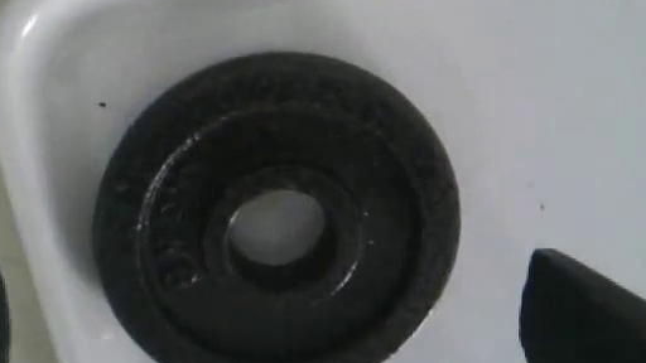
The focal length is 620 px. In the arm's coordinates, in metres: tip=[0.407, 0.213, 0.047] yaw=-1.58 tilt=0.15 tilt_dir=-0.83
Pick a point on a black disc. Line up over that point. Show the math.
Black disc: pixel (256, 125)
Where the gripper would land: (247, 210)
Error right in the image ~ 0.002 m
Error up in the image ~ 0.026 m
Image right, in the arm's axes = (cos(yaw), sin(yaw)) = (cos(-1.58), sin(-1.58)) = (-0.009, -1.000)
Image up, in the arm's axes = (-sin(yaw), cos(yaw)) = (1.000, -0.009)
Move = error right * image right + error up * image up = 0.002 * (-0.009, -1.000) + 0.026 * (1.000, -0.009) = (0.026, -0.002) m
Goal = tip + move = (0.407, 0.213) + (0.026, -0.002) = (0.433, 0.211) m
Length of the move = sqrt(0.026**2 + (-0.002)**2) = 0.026 m
Lined up to begin with (within 0.02 m)? 0.026 >= 0.02, so no
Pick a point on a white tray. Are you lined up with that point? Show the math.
White tray: pixel (512, 0)
Where the gripper would land: (247, 210)
Error right in the image ~ 0.069 m
Error up in the image ~ 0.055 m
Image right, in the arm's axes = (cos(yaw), sin(yaw)) = (cos(-1.58), sin(-1.58)) = (-0.009, -1.000)
Image up, in the arm's axes = (-sin(yaw), cos(yaw)) = (1.000, -0.009)
Move = error right * image right + error up * image up = 0.069 * (-0.009, -1.000) + 0.055 * (1.000, -0.009) = (0.054, -0.069) m
Goal = tip + move = (0.407, 0.213) + (0.054, -0.069) = (0.461, 0.144) m
Length of the move = sqrt(0.054**2 + (-0.069)**2) = 0.088 m
Lined up (within 0.02 m)? 0.088 >= 0.02, so no
